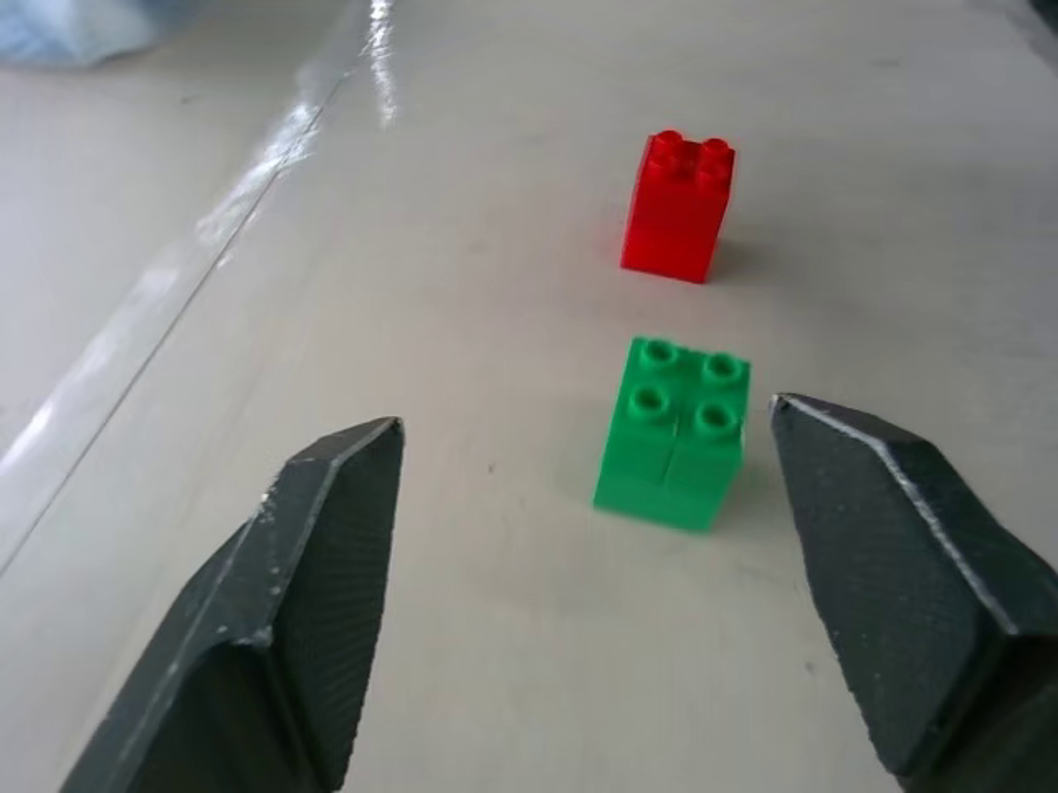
### Determine whether the green cube at <676, 432> is down or up from the red cube at <680, 207> in the image.
Down

### Is the width of the green cube at <676, 432> shorter than 2 centimetres? Return a boolean.
False

### Does the red cube at <680, 207> measure more than 6 centimetres in width? Return a boolean.
False

